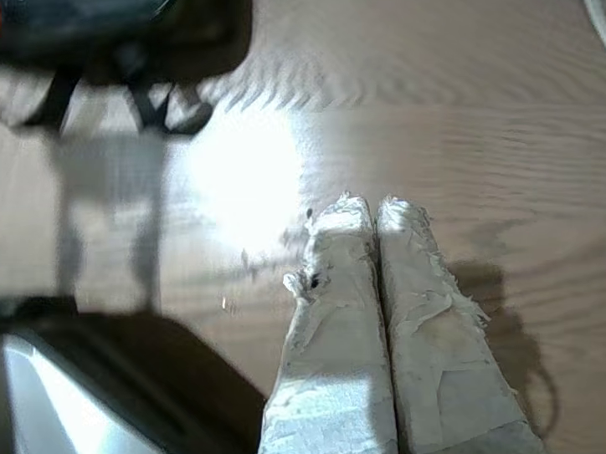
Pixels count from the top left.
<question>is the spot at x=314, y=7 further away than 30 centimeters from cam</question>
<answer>Yes</answer>
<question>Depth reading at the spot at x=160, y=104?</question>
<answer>The camera is 62 centimeters from the spot at x=160, y=104.</answer>
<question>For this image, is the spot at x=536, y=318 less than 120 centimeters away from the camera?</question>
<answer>Yes</answer>
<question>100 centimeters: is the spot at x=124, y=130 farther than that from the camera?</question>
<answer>No</answer>
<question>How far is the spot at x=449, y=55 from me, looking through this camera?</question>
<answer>Approximately 59 centimeters.</answer>
